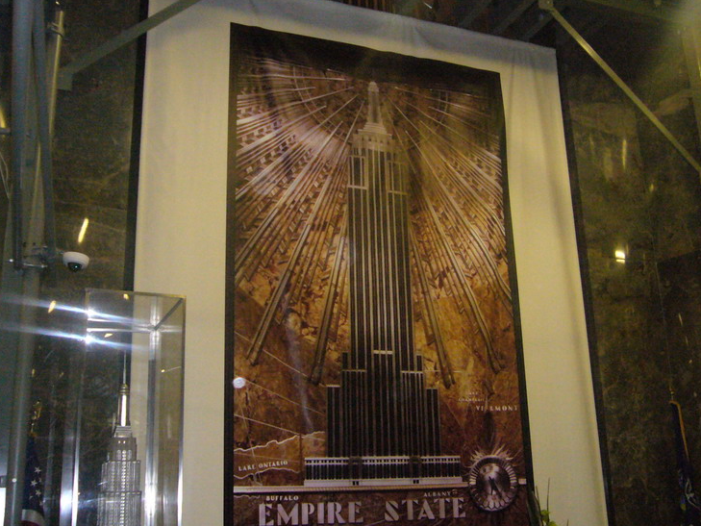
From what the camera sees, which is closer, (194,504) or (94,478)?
(94,478)

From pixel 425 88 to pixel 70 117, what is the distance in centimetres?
273

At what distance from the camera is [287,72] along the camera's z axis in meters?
5.48

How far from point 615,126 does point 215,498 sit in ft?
15.3

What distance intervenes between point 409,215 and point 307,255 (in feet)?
2.93

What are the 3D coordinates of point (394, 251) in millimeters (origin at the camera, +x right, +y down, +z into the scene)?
(329, -86, 5416)

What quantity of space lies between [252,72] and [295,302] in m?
1.73

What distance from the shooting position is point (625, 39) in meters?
6.63

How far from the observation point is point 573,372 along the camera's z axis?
18.8 feet

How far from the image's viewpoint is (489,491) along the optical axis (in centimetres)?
514

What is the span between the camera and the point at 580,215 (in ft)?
20.1

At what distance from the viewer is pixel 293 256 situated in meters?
5.10

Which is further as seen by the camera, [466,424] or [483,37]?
[483,37]

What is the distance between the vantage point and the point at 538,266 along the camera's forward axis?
5891mm

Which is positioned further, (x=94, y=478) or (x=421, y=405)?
(x=421, y=405)

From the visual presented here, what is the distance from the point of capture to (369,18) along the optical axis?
5.85 metres

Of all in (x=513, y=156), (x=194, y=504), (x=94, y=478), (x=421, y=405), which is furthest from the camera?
(x=513, y=156)

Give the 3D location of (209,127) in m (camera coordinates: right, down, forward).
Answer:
(-0.98, -0.94, 5.08)

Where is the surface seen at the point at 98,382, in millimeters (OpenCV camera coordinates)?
(-1072, 508, 3108)

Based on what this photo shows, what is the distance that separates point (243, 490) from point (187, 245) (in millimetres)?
1605

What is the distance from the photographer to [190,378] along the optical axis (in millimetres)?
4583

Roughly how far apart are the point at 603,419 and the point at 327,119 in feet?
10.4

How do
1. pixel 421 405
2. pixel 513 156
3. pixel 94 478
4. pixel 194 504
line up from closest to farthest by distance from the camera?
pixel 94 478 → pixel 194 504 → pixel 421 405 → pixel 513 156
